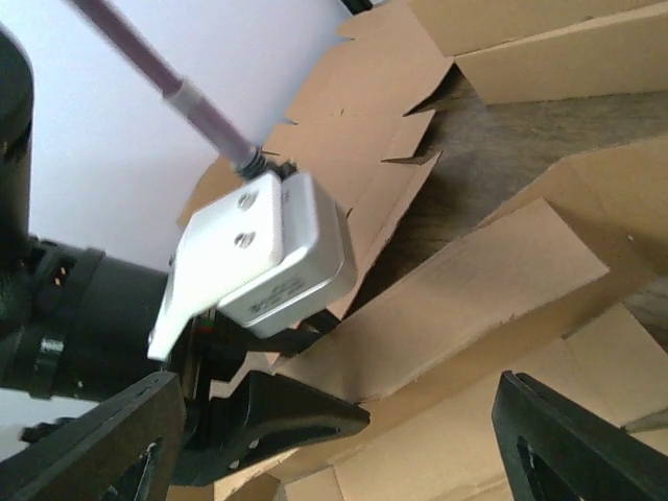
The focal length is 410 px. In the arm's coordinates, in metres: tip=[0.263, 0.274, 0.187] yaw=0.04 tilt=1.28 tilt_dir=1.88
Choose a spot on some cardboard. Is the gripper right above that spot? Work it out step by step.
Cardboard: pixel (611, 54)
Spot straight below the gripper: below the image
Offset right in the image ≈ 0.122 m
Offset up in the image ≈ 0.233 m
Image right, in the arm's axes = (cos(yaw), sin(yaw)) = (cos(0.04), sin(0.04)) = (0.999, 0.040)
Image up, in the arm's axes = (-sin(yaw), cos(yaw)) = (-0.040, 0.999)
Move = offset right × image right + offset up × image up = 0.122 × (0.999, 0.040) + 0.233 × (-0.040, 0.999) = (0.113, 0.238) m
Goal = tip + move = (0.263, 0.274) + (0.113, 0.238) = (0.376, 0.512) m
Length of the move = √(0.113² + 0.238²) = 0.263 m
Lined up (within 0.02 m)? 0.263 ≥ 0.02, so no
